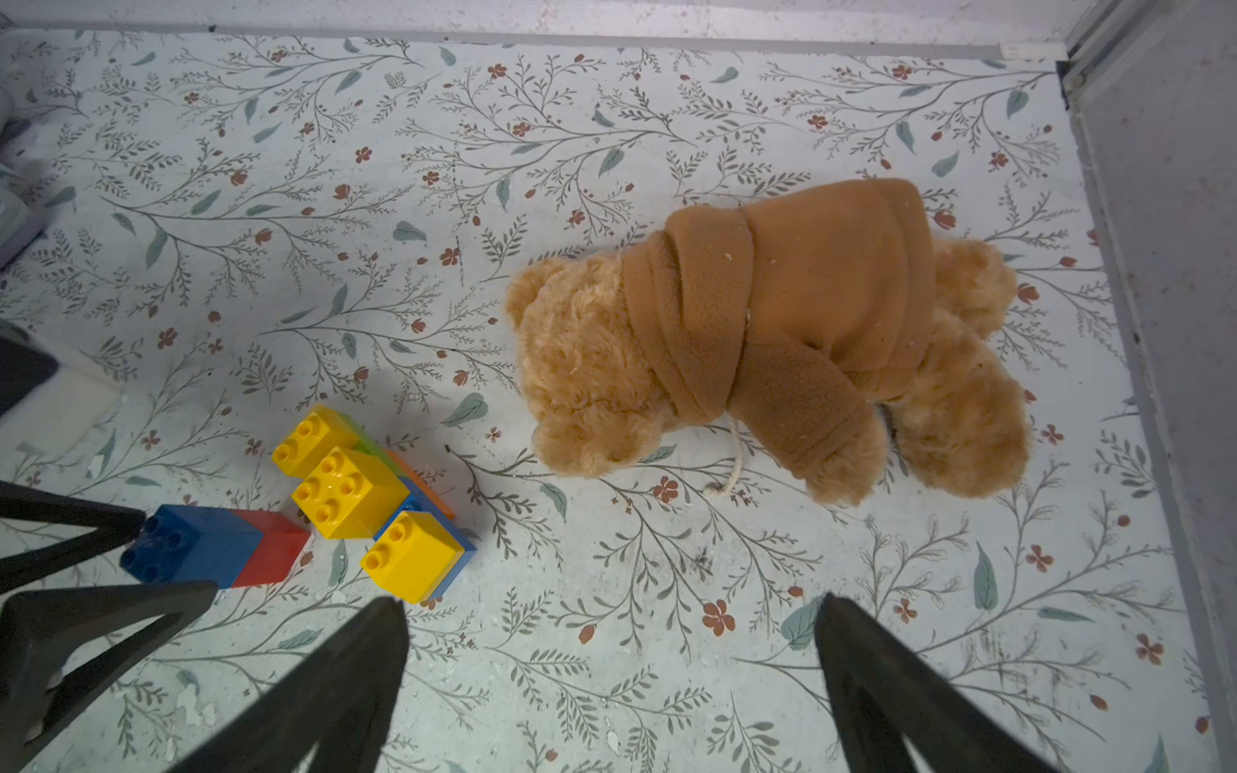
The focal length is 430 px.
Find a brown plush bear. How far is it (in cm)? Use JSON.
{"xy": [792, 310], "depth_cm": 20.4}
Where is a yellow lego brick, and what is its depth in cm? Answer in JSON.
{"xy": [350, 495], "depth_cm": 21.9}
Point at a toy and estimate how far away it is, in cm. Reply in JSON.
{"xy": [238, 549], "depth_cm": 24.8}
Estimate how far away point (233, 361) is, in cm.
34.2
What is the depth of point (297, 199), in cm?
38.9
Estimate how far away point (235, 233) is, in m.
0.382
